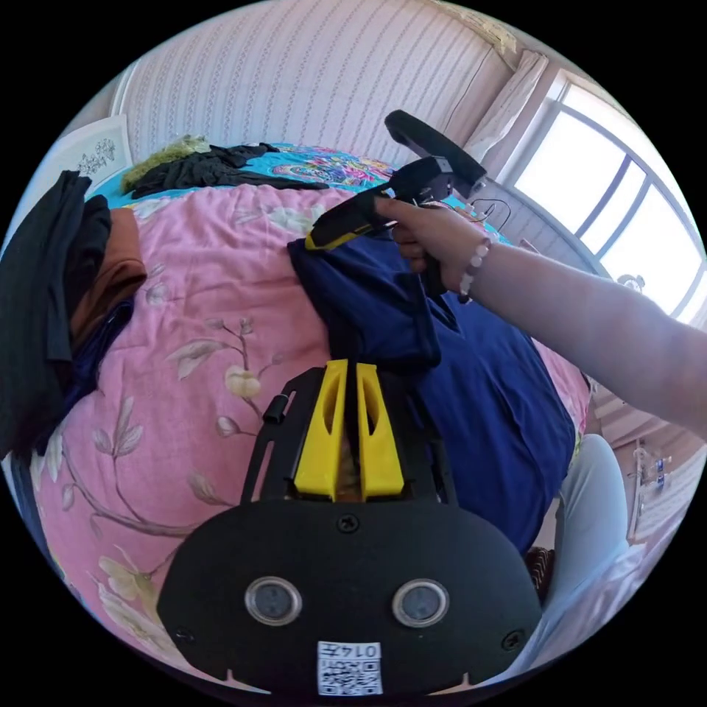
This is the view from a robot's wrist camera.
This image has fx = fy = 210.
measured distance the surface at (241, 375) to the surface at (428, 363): 188 mm
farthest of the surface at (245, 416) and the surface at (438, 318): the surface at (438, 318)
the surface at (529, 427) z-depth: 229 mm
